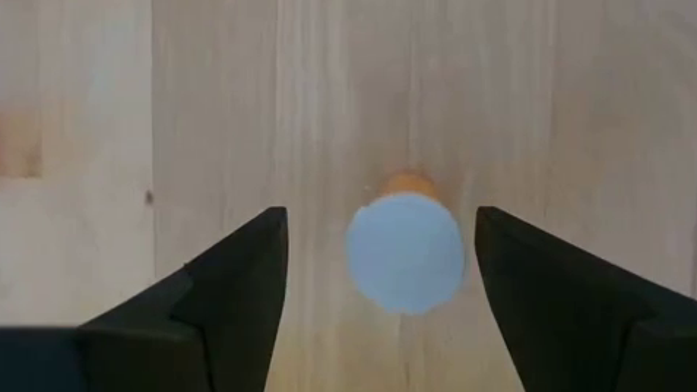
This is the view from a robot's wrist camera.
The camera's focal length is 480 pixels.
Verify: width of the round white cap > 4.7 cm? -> No.
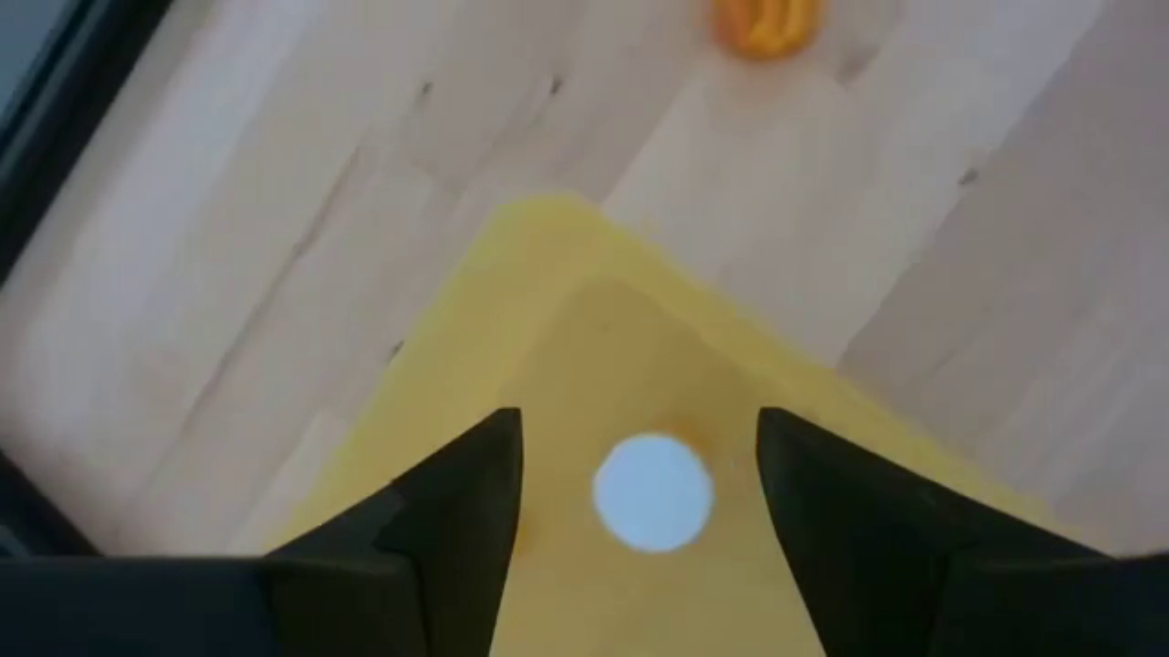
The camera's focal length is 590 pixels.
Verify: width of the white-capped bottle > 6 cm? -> No.
